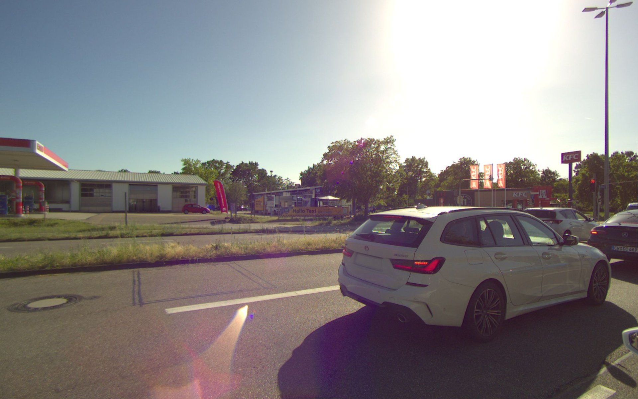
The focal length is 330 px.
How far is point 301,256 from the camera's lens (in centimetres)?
891

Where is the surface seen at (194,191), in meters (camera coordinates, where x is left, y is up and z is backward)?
(21.11, 1.64, -54.58)

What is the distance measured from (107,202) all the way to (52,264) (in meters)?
49.2

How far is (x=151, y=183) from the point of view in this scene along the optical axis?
169 ft

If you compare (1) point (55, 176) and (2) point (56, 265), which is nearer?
(2) point (56, 265)

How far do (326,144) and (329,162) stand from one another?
2.15 metres

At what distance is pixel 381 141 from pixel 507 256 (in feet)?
99.1

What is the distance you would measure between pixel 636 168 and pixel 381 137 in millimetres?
62714

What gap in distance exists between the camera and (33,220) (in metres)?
23.1

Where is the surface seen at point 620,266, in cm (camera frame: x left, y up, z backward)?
(-725, -151, -794)

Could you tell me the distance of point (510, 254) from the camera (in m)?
3.92

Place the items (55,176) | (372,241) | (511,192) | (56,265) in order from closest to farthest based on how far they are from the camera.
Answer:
(372,241) < (56,265) < (55,176) < (511,192)

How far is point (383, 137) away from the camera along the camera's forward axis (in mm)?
33034

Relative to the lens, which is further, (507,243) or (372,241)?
(507,243)

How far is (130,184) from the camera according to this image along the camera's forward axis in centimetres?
5004

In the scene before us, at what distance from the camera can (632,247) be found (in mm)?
7494

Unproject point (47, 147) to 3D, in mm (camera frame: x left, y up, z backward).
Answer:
(25379, 4848, -30338)

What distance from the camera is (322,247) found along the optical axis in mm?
9912

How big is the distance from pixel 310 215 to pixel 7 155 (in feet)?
93.5

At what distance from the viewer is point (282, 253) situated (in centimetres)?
929

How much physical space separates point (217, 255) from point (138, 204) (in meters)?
49.9

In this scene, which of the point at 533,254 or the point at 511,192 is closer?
the point at 533,254

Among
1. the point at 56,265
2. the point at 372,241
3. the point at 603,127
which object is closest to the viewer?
the point at 372,241
